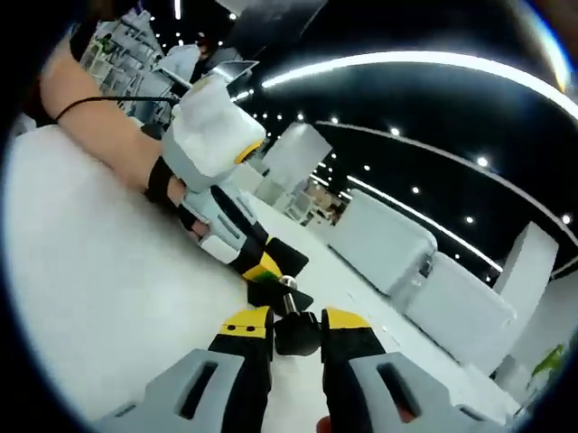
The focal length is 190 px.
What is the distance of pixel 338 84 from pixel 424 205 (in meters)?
3.411

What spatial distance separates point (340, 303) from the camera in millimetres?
295

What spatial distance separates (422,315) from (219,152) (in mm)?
687

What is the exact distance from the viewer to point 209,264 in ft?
0.535

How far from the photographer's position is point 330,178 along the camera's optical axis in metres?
5.088

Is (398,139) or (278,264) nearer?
(278,264)

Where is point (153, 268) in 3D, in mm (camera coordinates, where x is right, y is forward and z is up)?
(-105, 105, -37)

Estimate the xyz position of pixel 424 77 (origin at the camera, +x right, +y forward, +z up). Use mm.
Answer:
(1616, 1506, 1781)

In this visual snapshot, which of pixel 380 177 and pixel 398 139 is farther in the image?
pixel 380 177

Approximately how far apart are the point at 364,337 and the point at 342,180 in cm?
510.6

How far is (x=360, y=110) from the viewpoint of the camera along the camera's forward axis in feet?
10.234

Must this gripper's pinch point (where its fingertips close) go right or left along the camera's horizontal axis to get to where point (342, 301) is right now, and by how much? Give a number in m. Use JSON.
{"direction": "right", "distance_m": 0.069}

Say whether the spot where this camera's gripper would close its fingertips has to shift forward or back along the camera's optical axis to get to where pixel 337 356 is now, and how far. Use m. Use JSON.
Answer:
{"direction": "back", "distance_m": 0.070}

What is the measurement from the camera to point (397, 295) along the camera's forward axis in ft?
2.265

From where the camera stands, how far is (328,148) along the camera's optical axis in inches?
175.84

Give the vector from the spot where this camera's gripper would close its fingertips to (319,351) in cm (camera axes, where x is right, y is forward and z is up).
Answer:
(0.9, 1.7, -7.0)

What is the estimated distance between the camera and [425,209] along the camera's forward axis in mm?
4003

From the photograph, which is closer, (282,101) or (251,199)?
(251,199)

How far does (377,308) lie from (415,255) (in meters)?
0.290

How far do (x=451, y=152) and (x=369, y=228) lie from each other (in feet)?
9.171

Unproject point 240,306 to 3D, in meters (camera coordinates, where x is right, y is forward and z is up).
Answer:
(-0.048, 0.143, -0.075)

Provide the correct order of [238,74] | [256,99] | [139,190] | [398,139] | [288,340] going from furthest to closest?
[256,99], [398,139], [238,74], [139,190], [288,340]

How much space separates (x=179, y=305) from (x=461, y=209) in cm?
467.1

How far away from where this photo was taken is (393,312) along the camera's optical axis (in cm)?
45.4

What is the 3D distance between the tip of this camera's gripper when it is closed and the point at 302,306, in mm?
36

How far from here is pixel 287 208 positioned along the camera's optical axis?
141.34 inches

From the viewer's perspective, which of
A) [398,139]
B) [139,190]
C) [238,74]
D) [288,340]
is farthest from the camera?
[398,139]
